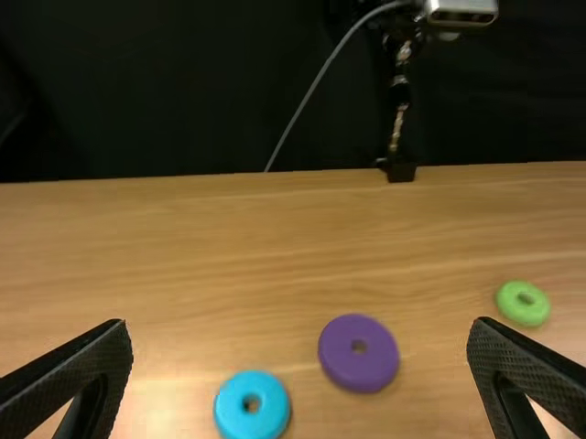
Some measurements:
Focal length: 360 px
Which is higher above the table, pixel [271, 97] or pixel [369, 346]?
Pixel [271, 97]
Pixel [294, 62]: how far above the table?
14.3 cm
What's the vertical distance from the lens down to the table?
32.5 cm
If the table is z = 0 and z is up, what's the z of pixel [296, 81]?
11.2 cm
